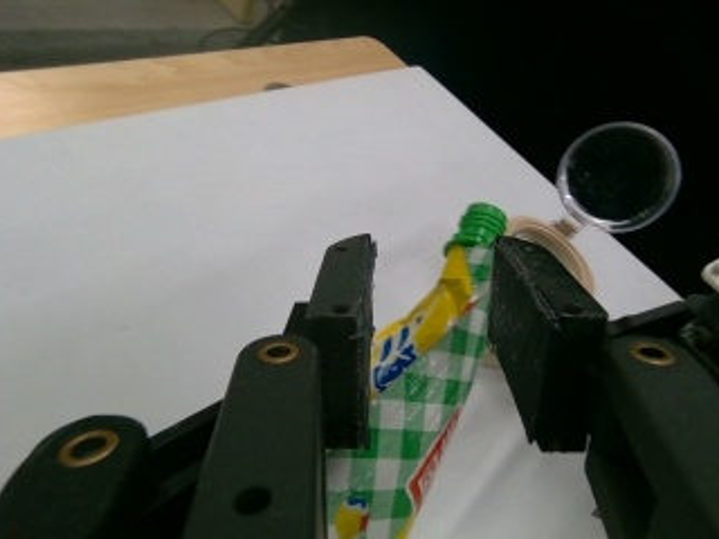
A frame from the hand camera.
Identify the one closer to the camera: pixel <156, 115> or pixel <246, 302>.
pixel <246, 302>
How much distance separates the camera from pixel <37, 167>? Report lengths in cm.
about 32.9 cm
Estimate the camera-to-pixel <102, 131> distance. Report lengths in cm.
about 37.0 cm
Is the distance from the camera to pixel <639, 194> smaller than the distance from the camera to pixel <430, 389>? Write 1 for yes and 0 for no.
0
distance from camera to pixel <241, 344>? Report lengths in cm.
about 30.9 cm
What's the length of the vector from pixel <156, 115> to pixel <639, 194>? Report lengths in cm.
about 37.8 cm
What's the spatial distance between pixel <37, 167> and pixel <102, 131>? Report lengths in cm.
about 5.8 cm
